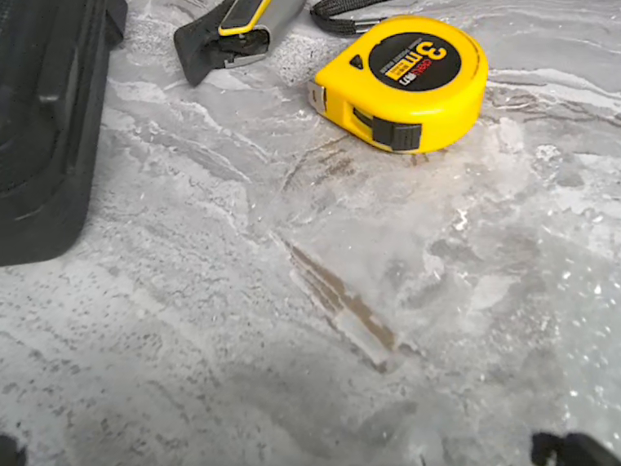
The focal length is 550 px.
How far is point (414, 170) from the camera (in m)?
0.214
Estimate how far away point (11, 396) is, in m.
0.166
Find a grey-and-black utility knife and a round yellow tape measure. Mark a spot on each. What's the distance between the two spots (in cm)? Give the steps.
Grey-and-black utility knife: pixel (241, 29), depth ≈ 23.9 cm
Round yellow tape measure: pixel (398, 90), depth ≈ 20.5 cm
Offset across the image ≈ 6.9 cm
Depth offset = 23.9 − 20.5 = 3.4 cm
Distance = √(offset across the image² + depth offset²) = √(6.9² + 3.4²) = 7.7 cm
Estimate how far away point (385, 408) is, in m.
0.160
